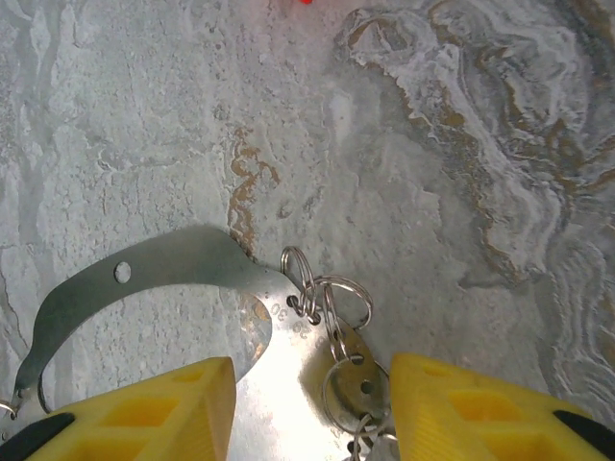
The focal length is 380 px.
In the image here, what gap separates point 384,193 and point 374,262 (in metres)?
0.023

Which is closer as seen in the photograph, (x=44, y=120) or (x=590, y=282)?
(x=590, y=282)

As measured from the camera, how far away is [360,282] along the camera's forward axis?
12.3 centimetres

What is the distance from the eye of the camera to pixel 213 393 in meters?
0.076

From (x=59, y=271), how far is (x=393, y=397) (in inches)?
5.98

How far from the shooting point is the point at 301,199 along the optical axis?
132 mm

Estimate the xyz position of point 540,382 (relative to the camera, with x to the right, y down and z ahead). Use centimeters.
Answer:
(6.5, 4.3, 10.5)

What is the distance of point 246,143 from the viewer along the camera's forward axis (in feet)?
0.460

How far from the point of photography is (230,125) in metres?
0.143

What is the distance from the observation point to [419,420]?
6.9cm

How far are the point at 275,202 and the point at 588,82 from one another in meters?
0.102

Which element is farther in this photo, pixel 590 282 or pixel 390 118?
pixel 390 118

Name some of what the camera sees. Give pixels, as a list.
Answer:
- large pale silvery-grey keyring (164, 264)

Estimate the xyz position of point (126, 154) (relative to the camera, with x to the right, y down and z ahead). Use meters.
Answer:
(-0.077, -0.032, 0.158)

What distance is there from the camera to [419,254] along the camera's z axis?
0.118m

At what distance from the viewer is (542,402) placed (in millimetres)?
65

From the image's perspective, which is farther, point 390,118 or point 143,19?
point 143,19
